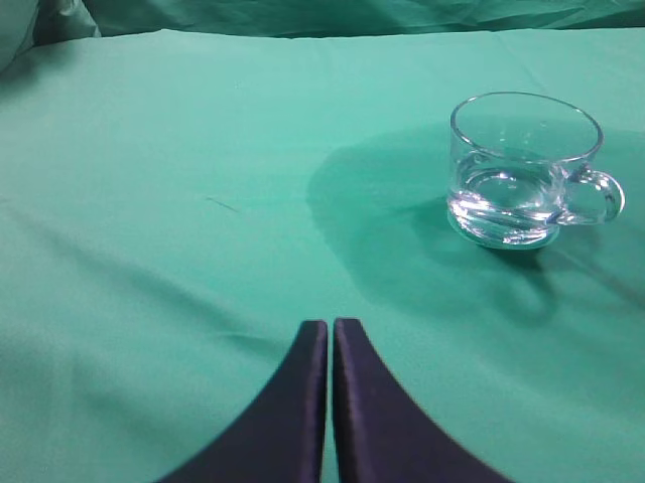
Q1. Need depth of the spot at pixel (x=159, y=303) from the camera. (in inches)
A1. 12.0

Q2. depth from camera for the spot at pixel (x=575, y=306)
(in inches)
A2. 11.4

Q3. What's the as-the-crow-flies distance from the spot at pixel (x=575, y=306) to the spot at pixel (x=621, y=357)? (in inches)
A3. 1.5

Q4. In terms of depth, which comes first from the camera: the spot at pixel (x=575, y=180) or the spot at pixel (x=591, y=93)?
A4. spot at pixel (x=575, y=180)

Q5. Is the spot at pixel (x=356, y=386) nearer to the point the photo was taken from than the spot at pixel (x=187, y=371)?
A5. Yes.

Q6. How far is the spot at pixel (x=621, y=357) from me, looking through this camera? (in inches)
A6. 10.3

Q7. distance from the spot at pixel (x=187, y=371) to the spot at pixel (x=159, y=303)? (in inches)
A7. 2.2

